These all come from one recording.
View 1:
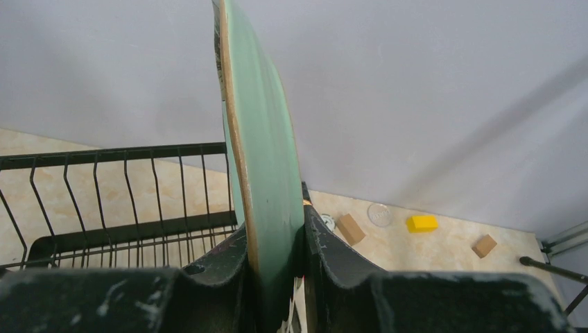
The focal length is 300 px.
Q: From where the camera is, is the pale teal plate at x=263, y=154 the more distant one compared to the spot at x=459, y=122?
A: no
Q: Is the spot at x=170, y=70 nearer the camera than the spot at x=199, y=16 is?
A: no
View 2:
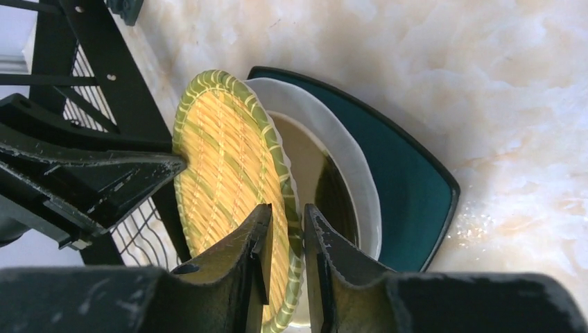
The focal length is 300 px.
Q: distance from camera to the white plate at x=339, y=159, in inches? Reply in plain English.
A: From where the picture was taken, the white plate at x=339, y=159 is about 6.4 inches away.
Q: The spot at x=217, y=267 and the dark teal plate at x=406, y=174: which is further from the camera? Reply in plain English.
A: Seen from the camera, of the spot at x=217, y=267 and the dark teal plate at x=406, y=174 the further one is the dark teal plate at x=406, y=174.
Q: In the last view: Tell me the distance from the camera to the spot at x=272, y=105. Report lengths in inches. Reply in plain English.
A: As far as I can tell, the spot at x=272, y=105 is 7.6 inches from the camera.
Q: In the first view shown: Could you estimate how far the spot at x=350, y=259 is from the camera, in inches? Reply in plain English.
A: As far as I can tell, the spot at x=350, y=259 is 3.2 inches from the camera.
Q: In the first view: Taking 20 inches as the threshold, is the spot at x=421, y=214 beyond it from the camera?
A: yes
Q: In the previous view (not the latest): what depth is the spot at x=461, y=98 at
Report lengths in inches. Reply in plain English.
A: The spot at x=461, y=98 is at a depth of 15.7 inches.
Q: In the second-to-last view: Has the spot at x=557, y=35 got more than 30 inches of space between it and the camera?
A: no
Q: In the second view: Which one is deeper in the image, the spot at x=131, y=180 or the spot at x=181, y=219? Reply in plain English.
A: Comparing the spot at x=131, y=180 and the spot at x=181, y=219, the more distant object is the spot at x=181, y=219.
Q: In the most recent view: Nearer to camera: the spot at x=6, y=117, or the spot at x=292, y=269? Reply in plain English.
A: Weighing the spot at x=6, y=117 against the spot at x=292, y=269 for camera distance, the nearer is the spot at x=292, y=269.
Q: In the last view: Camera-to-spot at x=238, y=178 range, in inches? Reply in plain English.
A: Seen from the camera, the spot at x=238, y=178 lies at a depth of 8.1 inches.
